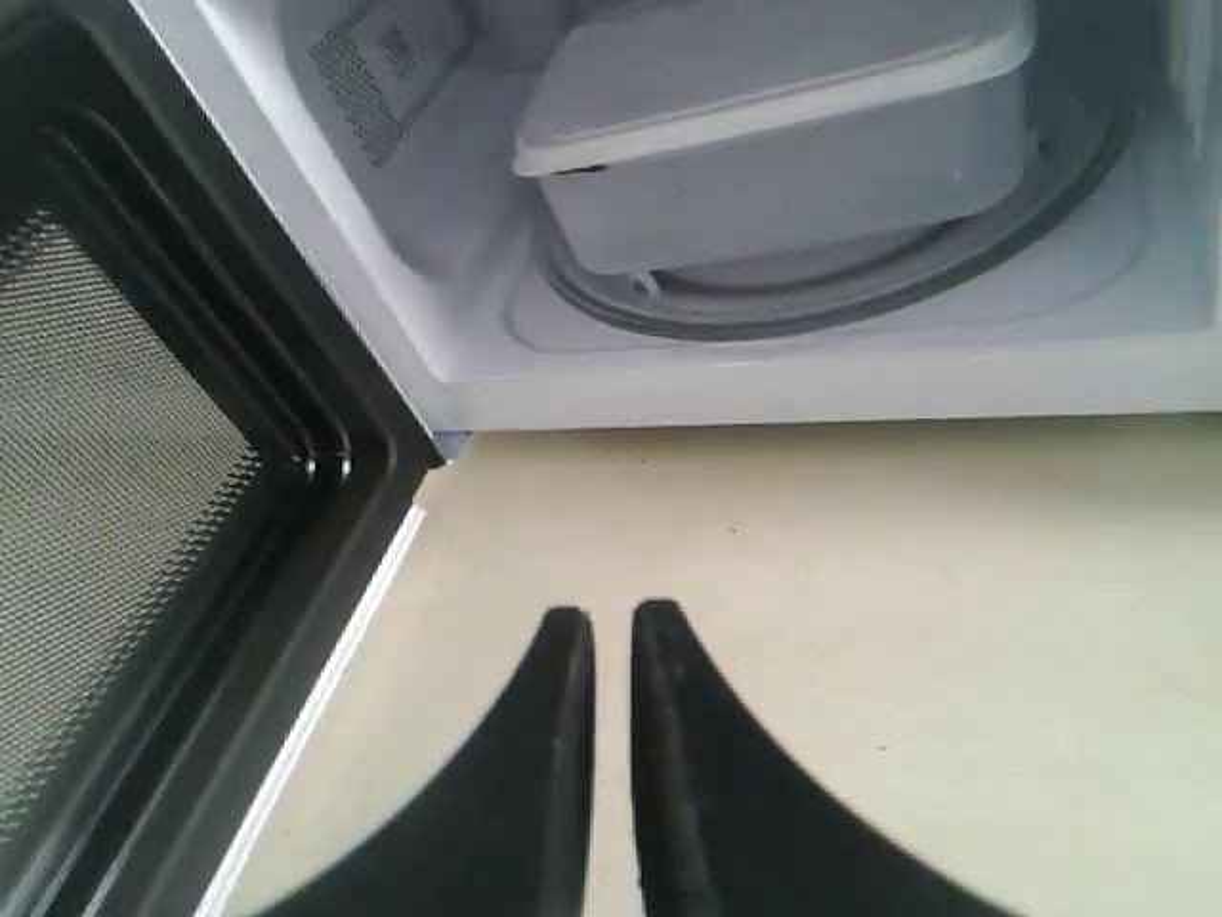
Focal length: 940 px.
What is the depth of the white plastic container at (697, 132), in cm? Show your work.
Actual size ≈ 17.8 cm
Edge pixels: (518, 136), (1024, 136)
Size in pixels = 1024 − 518 = 506 px
Distance from the camera = focal length × actual size / size in pixels = 940 × 17.8 / 506 = 33.1 cm
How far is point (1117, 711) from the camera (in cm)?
26.7
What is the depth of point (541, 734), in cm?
8.4
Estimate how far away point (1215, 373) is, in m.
0.288
